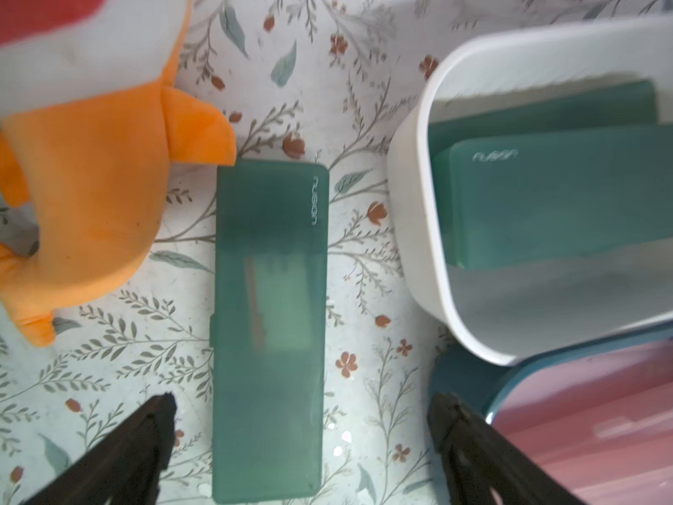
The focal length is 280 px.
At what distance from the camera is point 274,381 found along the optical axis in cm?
17.4

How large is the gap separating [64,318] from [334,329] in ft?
0.562

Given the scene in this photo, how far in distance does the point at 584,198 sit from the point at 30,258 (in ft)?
1.009

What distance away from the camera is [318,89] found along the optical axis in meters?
0.189

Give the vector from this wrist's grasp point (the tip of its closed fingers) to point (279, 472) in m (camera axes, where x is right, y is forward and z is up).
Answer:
(-0.028, 0.083, -0.082)

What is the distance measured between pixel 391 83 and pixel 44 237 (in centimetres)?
21.8

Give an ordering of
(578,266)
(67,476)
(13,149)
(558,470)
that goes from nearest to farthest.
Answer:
(67,476)
(13,149)
(558,470)
(578,266)

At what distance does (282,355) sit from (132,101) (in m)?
0.146

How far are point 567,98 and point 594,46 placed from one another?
0.148 ft

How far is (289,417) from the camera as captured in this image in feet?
0.581

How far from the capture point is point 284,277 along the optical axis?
171 millimetres

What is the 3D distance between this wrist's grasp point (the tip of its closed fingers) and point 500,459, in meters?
0.054

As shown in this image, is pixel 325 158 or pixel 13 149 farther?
pixel 325 158

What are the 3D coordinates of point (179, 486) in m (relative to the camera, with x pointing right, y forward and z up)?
(-0.106, 0.182, -0.148)

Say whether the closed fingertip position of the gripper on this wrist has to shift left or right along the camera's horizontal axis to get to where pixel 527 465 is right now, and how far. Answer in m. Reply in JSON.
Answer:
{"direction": "right", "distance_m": 0.050}

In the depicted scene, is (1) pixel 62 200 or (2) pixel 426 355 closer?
(1) pixel 62 200

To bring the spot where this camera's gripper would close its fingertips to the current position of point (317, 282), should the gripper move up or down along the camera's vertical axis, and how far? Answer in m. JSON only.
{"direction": "up", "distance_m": 0.033}

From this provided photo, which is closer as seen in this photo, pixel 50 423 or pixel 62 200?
pixel 62 200

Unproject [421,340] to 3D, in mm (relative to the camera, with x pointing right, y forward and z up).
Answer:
(60, 212, -60)

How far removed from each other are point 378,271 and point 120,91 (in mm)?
169

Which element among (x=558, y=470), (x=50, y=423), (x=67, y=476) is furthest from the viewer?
(x=558, y=470)

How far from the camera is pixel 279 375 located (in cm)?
17.4

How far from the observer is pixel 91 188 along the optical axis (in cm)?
11.5

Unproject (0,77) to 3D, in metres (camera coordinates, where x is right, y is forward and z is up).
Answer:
(-0.118, 0.087, 0.058)

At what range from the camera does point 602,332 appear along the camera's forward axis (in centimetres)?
17.2

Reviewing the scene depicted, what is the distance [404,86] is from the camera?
8.02 inches

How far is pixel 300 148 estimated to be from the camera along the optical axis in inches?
7.43
